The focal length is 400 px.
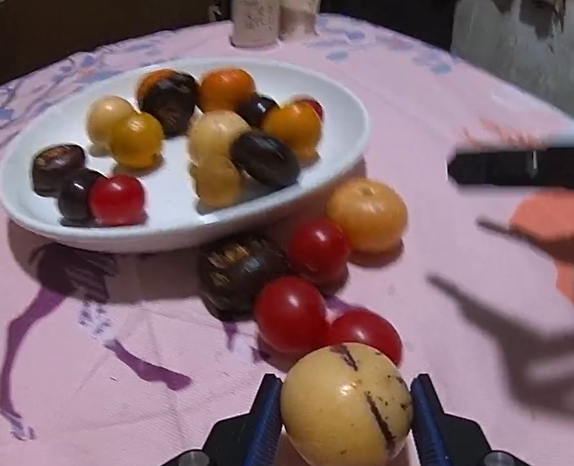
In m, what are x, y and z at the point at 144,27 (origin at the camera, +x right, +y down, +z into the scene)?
(-0.485, -0.685, 1.153)

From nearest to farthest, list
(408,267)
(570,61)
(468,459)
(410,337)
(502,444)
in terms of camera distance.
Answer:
(468,459) → (502,444) → (410,337) → (408,267) → (570,61)

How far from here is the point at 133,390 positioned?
147 millimetres

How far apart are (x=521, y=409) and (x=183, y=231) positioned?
6.34 inches

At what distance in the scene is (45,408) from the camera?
13.7 centimetres

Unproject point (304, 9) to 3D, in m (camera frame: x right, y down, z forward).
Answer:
(0.014, -0.323, 0.517)

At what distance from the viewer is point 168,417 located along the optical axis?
0.138 metres

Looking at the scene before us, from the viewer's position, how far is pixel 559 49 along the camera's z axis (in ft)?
3.797

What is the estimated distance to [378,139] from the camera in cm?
30.6

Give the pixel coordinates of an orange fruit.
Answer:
(368, 216)

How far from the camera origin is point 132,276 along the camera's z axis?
192 mm

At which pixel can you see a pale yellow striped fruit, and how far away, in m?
[346,409], 0.094 m

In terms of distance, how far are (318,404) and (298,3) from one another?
1.823ft

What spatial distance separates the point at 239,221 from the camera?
0.585 ft

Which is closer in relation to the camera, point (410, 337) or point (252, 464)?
point (252, 464)

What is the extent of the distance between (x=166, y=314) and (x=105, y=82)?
0.831ft

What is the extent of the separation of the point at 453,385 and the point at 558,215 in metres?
0.168

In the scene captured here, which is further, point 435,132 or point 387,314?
point 435,132

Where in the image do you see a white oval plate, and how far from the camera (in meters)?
[332, 144], 0.269 meters

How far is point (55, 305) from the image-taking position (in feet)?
0.586

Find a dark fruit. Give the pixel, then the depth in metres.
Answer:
(240, 275), 0.169 metres
